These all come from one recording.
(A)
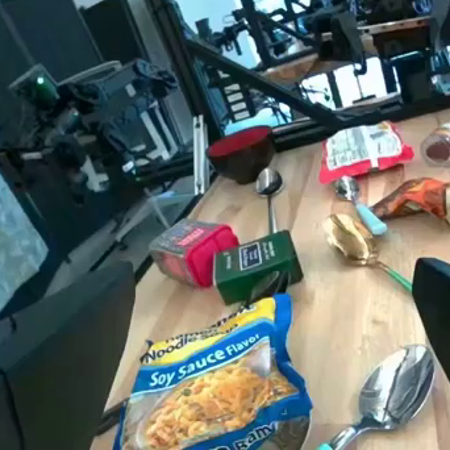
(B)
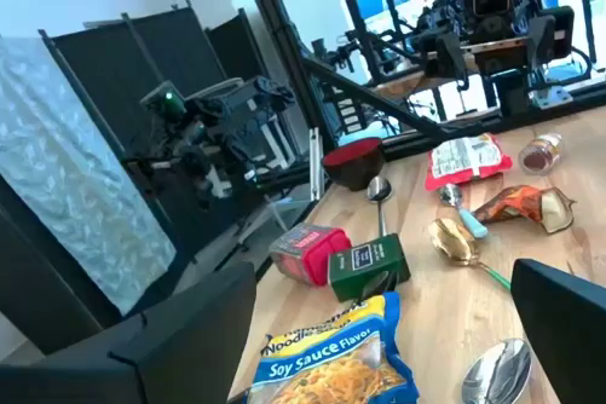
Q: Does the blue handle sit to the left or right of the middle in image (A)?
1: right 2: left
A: 1
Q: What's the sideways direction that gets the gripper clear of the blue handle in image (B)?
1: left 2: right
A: 1
